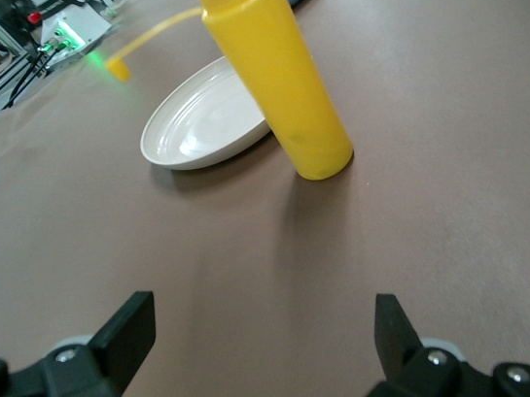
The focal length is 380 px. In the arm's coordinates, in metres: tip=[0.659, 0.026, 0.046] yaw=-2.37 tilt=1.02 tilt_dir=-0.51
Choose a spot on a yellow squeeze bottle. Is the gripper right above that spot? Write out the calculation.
Yellow squeeze bottle: pixel (248, 17)
Going straight down, the gripper lands at: (311, 343)
Gap right in the picture ≈ 0.025 m (as if seen from straight overhead; perspective puts the point's pixel left of the landing spot)
Gap up in the picture ≈ 0.109 m
Picture right, in the arm's axes = (cos(yaw), sin(yaw)) = (cos(-2.37), sin(-2.37)) = (-0.717, -0.697)
Picture up, in the arm's axes = (-sin(yaw), cos(yaw)) = (0.697, -0.717)
Move = gap right × picture right + gap up × picture up = 0.025 × (-0.717, -0.697) + 0.109 × (0.697, -0.717) = (0.058, -0.096) m
Target = tip + move = (0.659, 0.026) + (0.058, -0.096) = (0.717, -0.070) m
Length of the move = √(0.058² + (-0.096)²) = 0.112 m
Lined up (within 0.02 m)? 0.112 ≥ 0.02, so no
